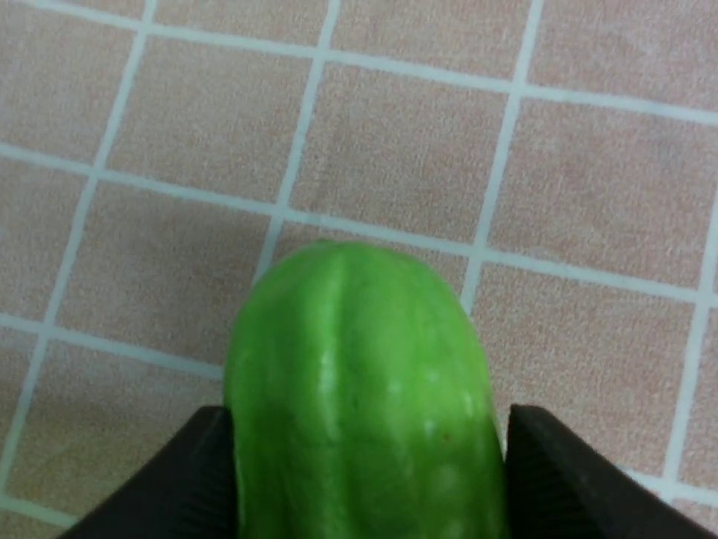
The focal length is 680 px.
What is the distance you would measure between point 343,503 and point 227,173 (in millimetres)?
88

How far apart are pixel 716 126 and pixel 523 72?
0.143 ft

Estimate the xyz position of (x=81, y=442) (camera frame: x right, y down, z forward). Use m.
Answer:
(-0.062, 0.039, 0.151)

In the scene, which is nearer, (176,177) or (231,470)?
(231,470)

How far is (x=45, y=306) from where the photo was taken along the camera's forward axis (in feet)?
0.52

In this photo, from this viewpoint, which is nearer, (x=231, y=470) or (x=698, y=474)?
(x=231, y=470)

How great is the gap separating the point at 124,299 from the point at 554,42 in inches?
4.59

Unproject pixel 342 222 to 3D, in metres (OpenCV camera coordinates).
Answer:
(-0.004, -0.011, 0.156)

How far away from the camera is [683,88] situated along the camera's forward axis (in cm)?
15.5

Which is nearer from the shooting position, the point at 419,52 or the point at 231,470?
the point at 231,470

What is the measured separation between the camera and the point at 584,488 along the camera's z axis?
0.09 meters

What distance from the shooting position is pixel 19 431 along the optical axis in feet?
0.50

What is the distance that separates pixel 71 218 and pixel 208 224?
0.03 m

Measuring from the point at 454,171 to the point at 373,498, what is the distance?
0.08 m

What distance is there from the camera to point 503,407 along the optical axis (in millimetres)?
148

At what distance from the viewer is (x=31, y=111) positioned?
16.7 centimetres

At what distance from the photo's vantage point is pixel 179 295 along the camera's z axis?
0.15m

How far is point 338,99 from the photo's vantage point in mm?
162

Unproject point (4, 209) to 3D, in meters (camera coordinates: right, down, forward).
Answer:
(-0.085, -0.015, 0.163)

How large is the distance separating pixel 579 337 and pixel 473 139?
5.0 cm

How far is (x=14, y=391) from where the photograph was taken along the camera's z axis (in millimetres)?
156
